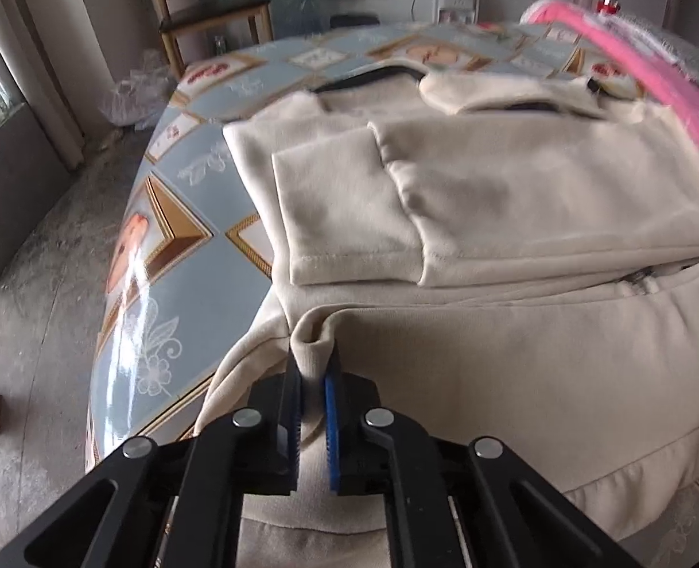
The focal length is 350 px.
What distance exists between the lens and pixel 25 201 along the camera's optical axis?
2.701 ft

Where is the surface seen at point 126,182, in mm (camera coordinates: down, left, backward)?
(-342, 754, -991)

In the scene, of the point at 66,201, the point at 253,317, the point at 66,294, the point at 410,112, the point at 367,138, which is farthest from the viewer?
the point at 66,201

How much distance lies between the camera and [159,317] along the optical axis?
7.02 inches

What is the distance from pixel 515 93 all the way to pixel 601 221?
136mm

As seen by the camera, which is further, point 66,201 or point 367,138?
point 66,201

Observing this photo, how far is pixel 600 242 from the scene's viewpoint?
170mm

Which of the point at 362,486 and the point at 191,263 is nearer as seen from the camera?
the point at 362,486

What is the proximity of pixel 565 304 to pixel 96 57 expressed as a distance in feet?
5.441

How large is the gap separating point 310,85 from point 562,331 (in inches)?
12.73

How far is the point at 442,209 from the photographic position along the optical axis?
0.628 ft

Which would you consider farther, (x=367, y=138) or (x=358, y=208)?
(x=367, y=138)

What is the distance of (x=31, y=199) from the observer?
2.784 feet

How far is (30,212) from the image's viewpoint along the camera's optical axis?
85.7cm

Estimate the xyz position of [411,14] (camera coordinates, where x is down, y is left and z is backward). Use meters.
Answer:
(-1.459, -0.388, -1.498)

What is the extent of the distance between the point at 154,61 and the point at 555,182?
1690 millimetres

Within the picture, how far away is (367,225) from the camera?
181 mm

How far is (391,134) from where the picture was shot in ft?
0.717

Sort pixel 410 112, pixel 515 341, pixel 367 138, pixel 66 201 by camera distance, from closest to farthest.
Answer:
pixel 515 341
pixel 367 138
pixel 410 112
pixel 66 201

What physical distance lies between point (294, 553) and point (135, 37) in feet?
5.981

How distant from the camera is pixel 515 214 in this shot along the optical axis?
0.201 meters

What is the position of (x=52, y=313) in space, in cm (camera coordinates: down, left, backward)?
(9.8, 81.3, -71.7)

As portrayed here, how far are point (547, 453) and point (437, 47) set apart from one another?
47.4 cm
